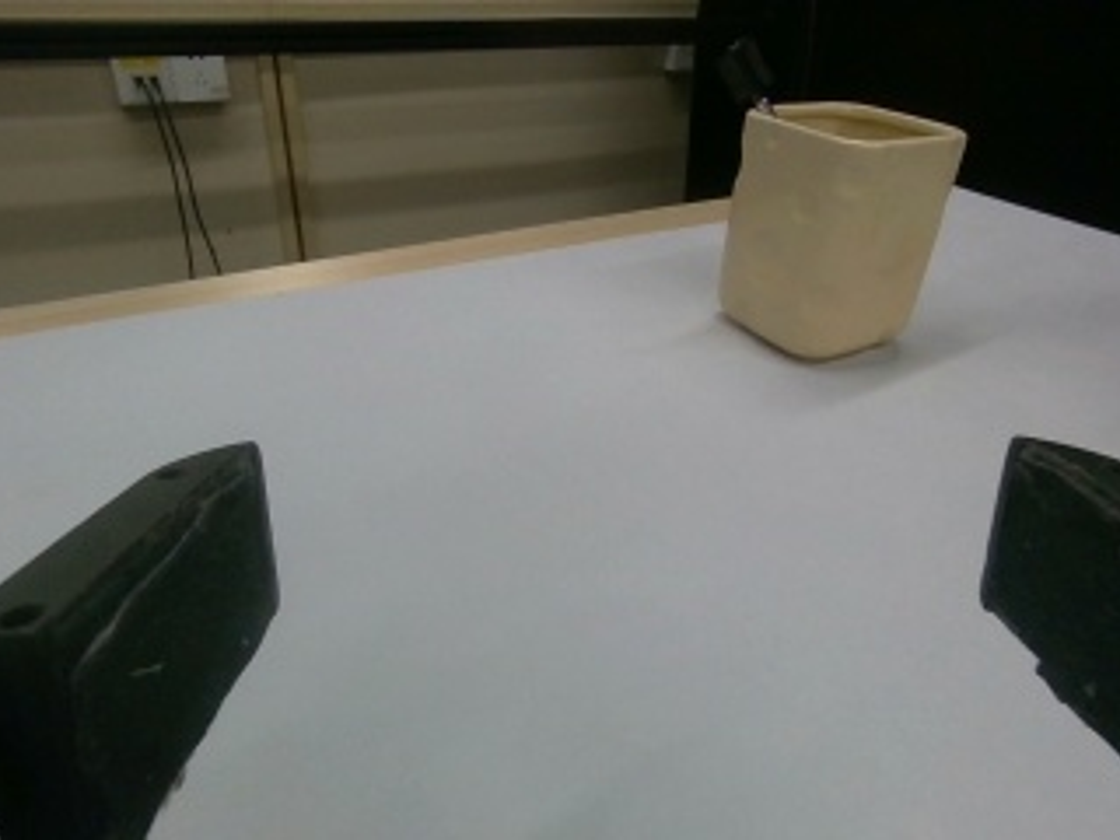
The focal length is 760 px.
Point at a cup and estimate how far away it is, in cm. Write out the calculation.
Location: (841, 229)
Opposite edges: (732, 206), (929, 255)
Apparent size = √((929 − 732)² + (255 − 206)²) = 203 px
Actual size ≈ 9.8 cm
Depth = focal length × actual size ÷ apparent size = 760 × 9.8 ÷ 203 = 36.7 cm
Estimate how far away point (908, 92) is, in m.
1.17
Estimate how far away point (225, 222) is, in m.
1.41
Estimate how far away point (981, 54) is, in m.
1.04
